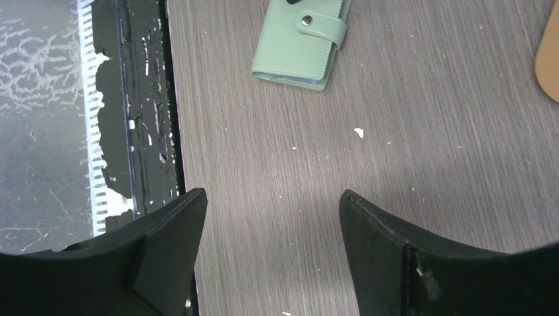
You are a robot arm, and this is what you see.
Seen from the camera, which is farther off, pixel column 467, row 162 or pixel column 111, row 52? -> pixel column 111, row 52
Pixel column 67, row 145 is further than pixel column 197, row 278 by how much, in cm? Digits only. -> 6.6
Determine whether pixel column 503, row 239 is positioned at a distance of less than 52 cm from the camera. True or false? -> true
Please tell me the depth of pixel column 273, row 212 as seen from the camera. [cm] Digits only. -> 28.1
